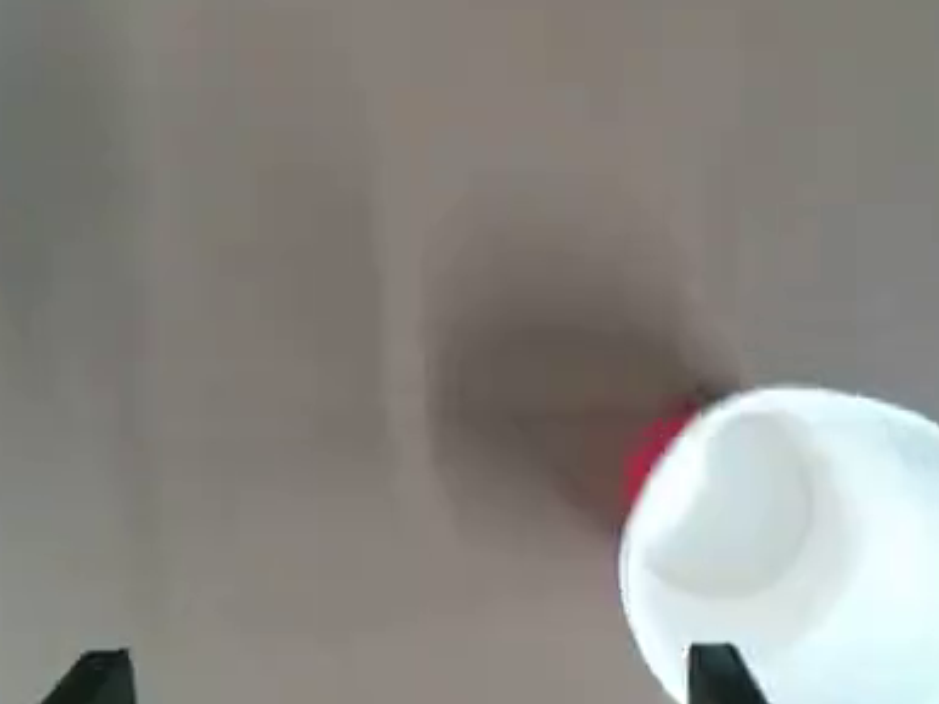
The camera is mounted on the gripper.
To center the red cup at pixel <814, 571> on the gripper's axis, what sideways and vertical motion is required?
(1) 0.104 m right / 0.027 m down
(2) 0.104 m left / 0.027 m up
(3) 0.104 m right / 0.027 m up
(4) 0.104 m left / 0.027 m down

(1) 0.104 m right / 0.027 m down

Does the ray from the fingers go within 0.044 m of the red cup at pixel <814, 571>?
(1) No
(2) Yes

(1) No

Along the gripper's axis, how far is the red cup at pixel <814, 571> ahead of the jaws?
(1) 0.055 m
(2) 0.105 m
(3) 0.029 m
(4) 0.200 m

(2) 0.105 m

